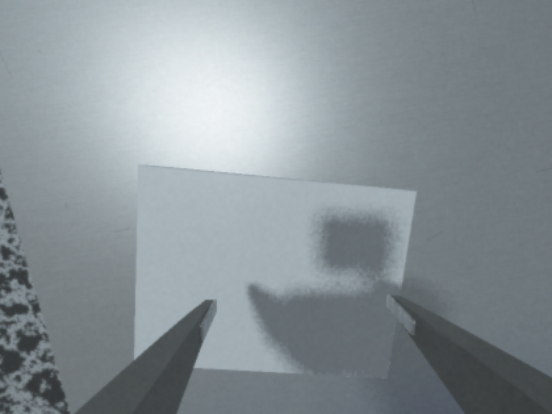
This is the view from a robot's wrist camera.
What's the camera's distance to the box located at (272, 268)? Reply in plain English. Looking through the camera, the box located at (272, 268) is about 20.7 centimeters away.
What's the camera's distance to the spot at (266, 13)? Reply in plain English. Looking through the camera, the spot at (266, 13) is about 22.1 centimeters away.
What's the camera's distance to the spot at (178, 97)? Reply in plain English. Looking through the camera, the spot at (178, 97) is about 23.0 centimeters away.
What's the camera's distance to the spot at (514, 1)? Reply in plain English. Looking through the camera, the spot at (514, 1) is about 21.8 centimeters away.
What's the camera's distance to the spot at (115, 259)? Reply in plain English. Looking through the camera, the spot at (115, 259) is about 24.7 centimeters away.
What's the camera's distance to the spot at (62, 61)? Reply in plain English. Looking through the camera, the spot at (62, 61) is about 22.7 centimeters away.
